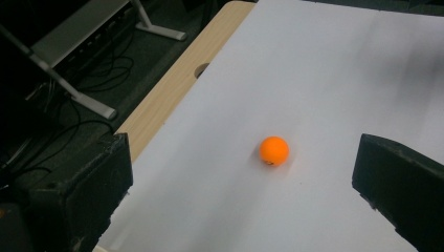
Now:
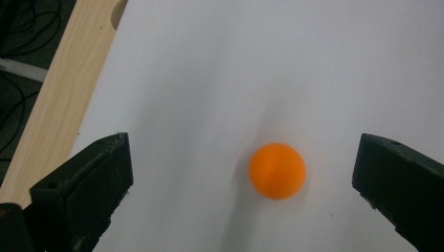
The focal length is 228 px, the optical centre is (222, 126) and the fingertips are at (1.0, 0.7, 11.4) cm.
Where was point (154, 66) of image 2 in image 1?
[214, 99]
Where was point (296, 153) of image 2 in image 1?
[285, 143]
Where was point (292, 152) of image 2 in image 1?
[283, 142]
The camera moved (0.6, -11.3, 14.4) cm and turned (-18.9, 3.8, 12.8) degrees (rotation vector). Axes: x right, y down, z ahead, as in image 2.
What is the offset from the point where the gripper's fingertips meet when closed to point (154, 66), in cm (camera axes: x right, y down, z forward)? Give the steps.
In image 1: (214, 99)
Lens distortion: small
With the camera's turn undone = (214, 99) rotated by (18.9, -3.8, -12.8) degrees = (182, 21)
Shift in y = 21 - 66 = -45 px
Pixels from centre = 21 - 126 = -105 px
Depth = (focal length · move down - pixels from centre · move ahead) / shift = (228 · (-11.3) - (-105) · 14.4) / (-45) = (-2576.4 - (-1512)) / (-45) = -1064.4 / (-45) = 23.7 cm
Right of the camera = (x - centre x) · depth / focal length = (154 - 222) · 23.7 / 228 = -7.1 cm
Down from the camera = (y - centre y) · depth / focal length = (66 - 126) · 23.7 / 228 = -6.2 cm
From the fingertips = (right, down, depth) - fingertips = (-7.1, -6.2, 23.7) - (1.0, 0.7, 11.4) = (-8.1, -6.9, 12.3) cm
Between the fingers? no
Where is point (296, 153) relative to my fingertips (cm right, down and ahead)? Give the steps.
In image 1: (285, 143)
Lens distortion: small
With the camera's turn undone = (285, 143) rotated by (18.9, -3.8, -12.8) degrees = (265, 54)
Shift in y = 54 - 153 = -99 px
Pixels from centre = 54 - 126 = -72 px
Depth = (focal length · move down - pixels from centre · move ahead) / shift = (228 · (-11.3) - (-72) · 14.4) / (-99) = (-2576.4 - (-1036.8)) / (-99) = -1539.6 / (-99) = 15.6 cm
Right of the camera = (x - centre x) · depth / focal length = (296 - 222) · 15.6 / 228 = 5.1 cm
Down from the camera = (y - centre y) · depth / focal length = (153 - 126) · 15.6 / 228 = 1.8 cm
From the fingertips = (right, down, depth) - fingertips = (5.1, 1.8, 15.6) - (1.0, 0.7, 11.4) = (4.1, 1.1, 4.2) cm
Between the fingers? no
